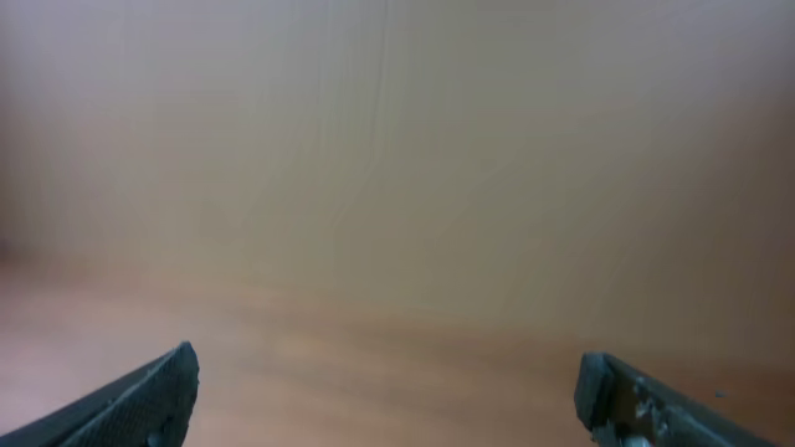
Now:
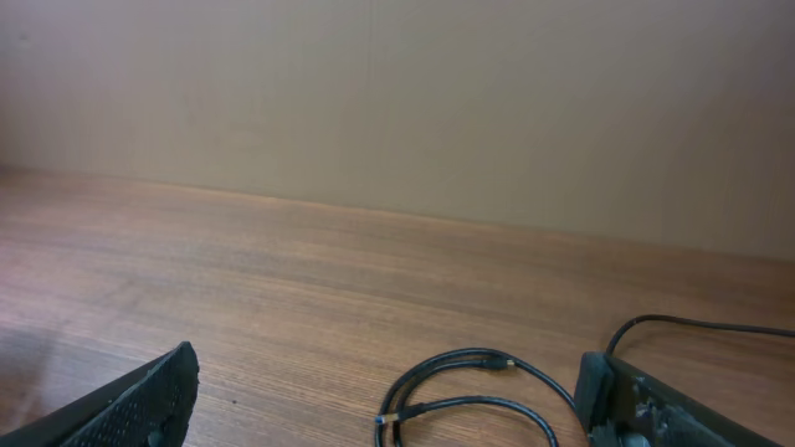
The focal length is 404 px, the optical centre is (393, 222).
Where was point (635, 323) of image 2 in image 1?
hidden
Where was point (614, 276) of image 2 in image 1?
hidden
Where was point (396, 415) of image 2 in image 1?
out of view
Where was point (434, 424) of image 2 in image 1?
out of view
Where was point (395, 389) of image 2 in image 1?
out of view
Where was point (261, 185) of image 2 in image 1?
[259, 276]
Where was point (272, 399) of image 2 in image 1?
out of view
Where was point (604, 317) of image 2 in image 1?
hidden
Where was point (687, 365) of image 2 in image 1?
out of view
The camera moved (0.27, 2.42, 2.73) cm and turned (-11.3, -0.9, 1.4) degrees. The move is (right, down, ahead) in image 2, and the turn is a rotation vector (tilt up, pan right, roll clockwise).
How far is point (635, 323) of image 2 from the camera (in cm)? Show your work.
Match in image 1: hidden, so can't triangulate
Depth ≈ 40.0 cm
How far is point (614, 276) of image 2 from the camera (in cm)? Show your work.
Match in image 1: hidden, so can't triangulate
Depth ≈ 48.1 cm
